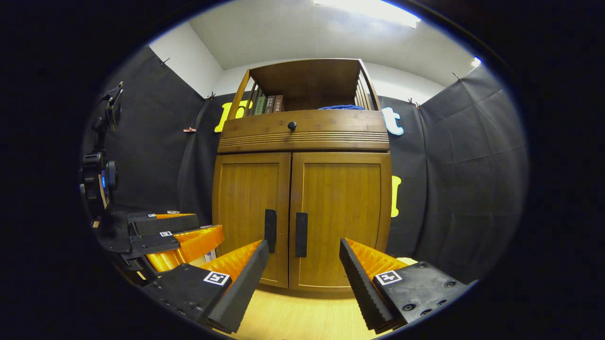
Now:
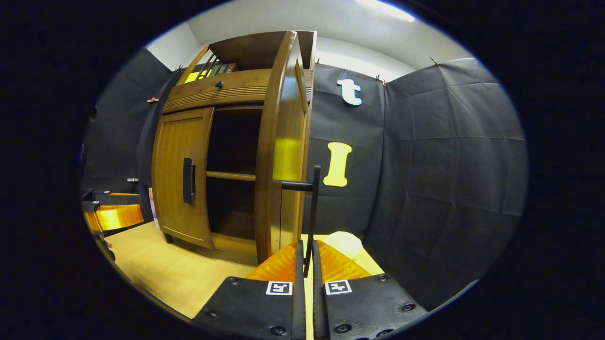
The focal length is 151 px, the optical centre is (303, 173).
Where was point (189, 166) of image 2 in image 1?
[273, 218]
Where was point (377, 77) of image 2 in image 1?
[410, 101]
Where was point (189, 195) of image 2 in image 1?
[273, 246]
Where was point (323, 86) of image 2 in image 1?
hidden
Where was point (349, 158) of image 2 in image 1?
[399, 189]
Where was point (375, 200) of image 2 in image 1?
[423, 225]
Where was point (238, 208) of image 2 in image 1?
hidden
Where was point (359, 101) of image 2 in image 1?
[401, 130]
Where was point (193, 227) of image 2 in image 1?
[267, 272]
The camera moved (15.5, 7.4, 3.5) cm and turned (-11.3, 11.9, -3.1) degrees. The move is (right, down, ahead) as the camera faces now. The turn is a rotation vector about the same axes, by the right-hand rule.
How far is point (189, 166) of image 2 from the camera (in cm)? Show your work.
Same point in image 1: (273, 218)
Lens distortion: too large to triangulate
Depth ≈ 33.3 cm
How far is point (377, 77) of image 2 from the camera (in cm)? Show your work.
Same point in image 1: (410, 101)
Lens distortion: too large to triangulate
Depth ≈ 98.4 cm
